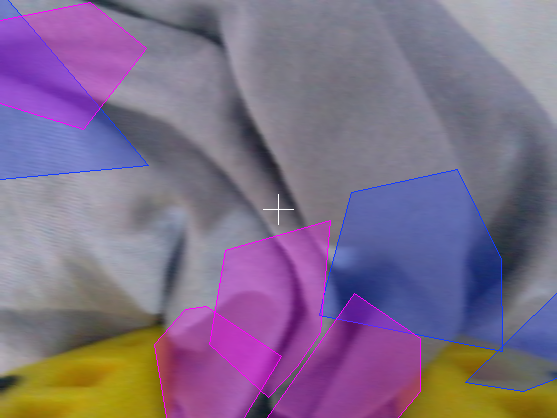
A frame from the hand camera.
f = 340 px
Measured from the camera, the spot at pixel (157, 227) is 7.2 cm away.
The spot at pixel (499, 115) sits 8.1 cm from the camera.
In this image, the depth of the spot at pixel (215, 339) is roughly 7.5 cm.
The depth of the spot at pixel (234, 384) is 7.2 cm.
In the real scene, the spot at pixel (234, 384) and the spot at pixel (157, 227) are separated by 3.7 cm, point to point.
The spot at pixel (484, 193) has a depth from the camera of 8.2 cm.
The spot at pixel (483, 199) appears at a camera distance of 8.3 cm.
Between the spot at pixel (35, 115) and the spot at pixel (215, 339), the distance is 5.9 cm.
